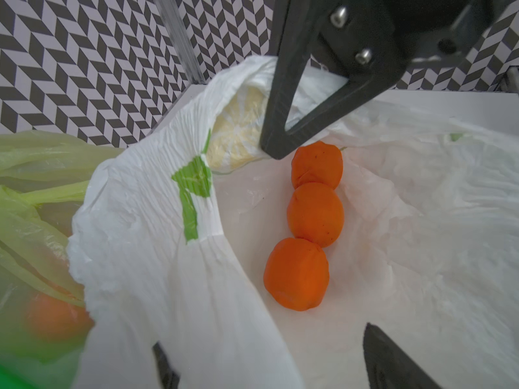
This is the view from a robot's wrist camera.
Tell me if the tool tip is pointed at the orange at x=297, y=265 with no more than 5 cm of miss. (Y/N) N
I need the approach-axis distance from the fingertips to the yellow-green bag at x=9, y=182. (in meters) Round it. About 0.12 m
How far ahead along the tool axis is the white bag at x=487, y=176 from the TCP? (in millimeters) About 45 mm
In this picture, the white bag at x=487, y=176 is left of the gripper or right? Right
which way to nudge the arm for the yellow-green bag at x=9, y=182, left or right Left
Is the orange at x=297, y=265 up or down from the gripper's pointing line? Down
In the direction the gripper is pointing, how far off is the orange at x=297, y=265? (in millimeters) About 111 mm
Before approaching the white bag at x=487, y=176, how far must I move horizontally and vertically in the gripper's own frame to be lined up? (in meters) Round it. Right by 0.12 m and up by 0.05 m
